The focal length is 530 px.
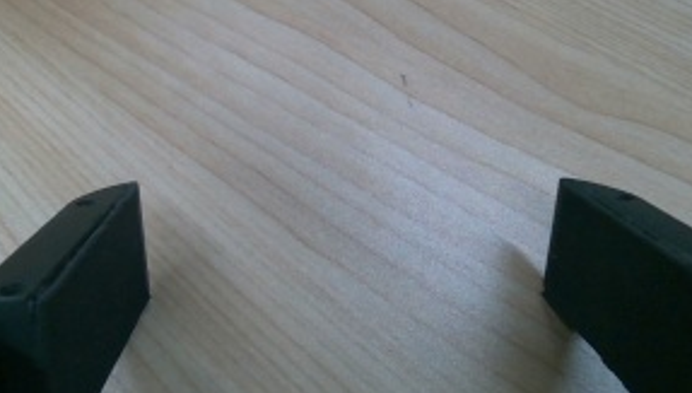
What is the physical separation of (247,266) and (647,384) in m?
0.07

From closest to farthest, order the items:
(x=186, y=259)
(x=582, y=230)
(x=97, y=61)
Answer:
(x=582, y=230) < (x=186, y=259) < (x=97, y=61)

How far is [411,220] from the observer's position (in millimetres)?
111

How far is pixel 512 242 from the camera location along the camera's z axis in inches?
4.37

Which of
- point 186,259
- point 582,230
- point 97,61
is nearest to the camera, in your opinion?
point 582,230

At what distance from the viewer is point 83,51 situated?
12.5 cm

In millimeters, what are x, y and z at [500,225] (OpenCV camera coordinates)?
(32, 6, 112)

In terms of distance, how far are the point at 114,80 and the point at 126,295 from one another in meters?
0.07

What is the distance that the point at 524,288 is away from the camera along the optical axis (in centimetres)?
10.7

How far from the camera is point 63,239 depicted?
0.07 meters

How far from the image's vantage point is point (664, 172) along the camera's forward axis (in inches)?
4.76

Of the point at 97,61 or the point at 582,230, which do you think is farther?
the point at 97,61

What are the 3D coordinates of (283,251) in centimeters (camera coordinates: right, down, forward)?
(-1.3, 1.1, 10.6)

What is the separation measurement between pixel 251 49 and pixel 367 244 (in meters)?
0.06

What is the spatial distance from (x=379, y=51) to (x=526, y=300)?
67 millimetres

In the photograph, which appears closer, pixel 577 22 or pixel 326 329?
pixel 326 329

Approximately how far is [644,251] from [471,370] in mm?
41

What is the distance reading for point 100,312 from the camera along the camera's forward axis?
6.8 centimetres

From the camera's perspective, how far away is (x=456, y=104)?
125mm

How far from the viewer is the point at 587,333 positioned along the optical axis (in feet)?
0.27

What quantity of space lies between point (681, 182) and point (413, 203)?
59 millimetres

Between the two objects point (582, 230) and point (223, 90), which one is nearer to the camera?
point (582, 230)

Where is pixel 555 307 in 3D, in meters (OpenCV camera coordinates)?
(0.039, 0.021, 0.103)
